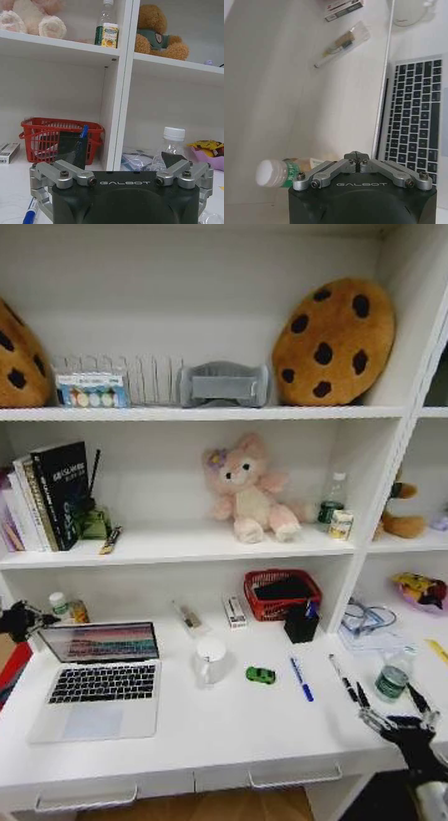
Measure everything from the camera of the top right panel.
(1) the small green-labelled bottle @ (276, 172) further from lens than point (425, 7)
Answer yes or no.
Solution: No.
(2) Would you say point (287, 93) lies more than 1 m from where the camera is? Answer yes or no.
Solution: No.
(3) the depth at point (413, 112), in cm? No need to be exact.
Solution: 37 cm or so.
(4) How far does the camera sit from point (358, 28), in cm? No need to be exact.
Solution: 56 cm or so.
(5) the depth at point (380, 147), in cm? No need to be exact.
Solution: Looks like 39 cm.
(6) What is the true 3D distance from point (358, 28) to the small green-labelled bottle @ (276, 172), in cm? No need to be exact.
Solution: 48 cm
